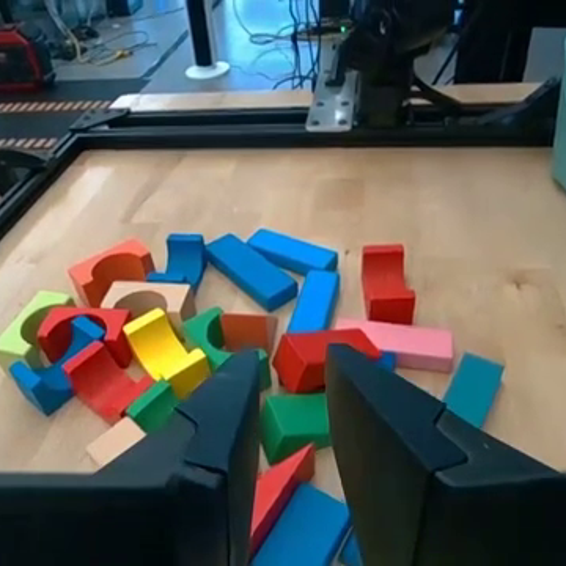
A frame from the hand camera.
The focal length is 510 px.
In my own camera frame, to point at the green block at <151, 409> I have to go down.
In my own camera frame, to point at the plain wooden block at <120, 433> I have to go down.
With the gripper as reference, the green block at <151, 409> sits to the left.
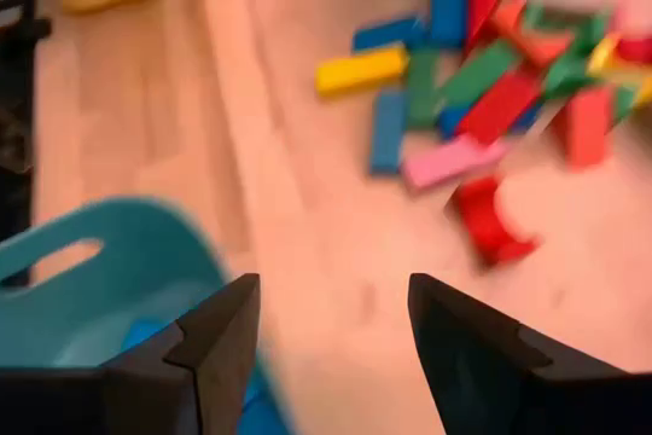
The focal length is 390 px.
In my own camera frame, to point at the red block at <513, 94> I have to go up.
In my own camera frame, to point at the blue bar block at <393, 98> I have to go up.
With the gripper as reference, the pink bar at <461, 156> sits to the right.
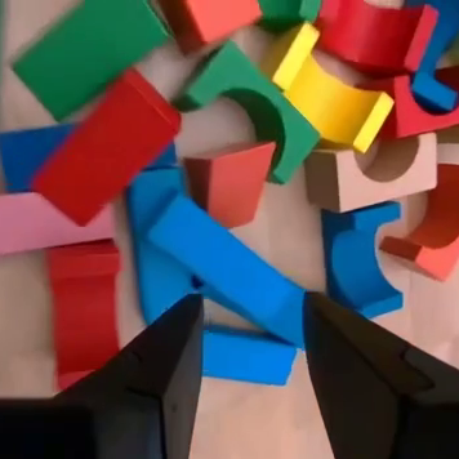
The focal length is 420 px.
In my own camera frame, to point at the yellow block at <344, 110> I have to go up.
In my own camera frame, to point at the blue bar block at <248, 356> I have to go down.
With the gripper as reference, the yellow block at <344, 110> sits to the right.
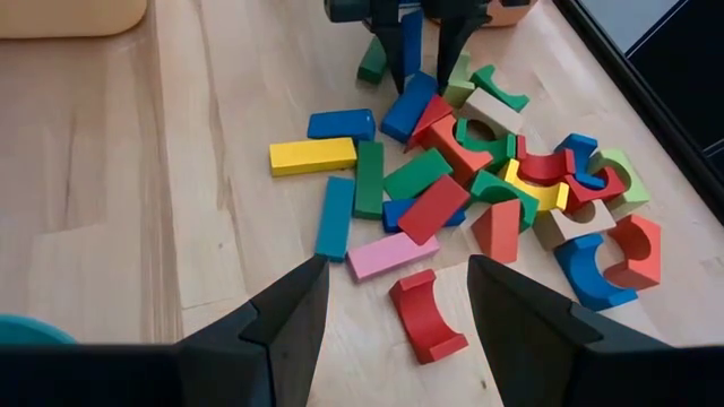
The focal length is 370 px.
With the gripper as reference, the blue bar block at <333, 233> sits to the left.
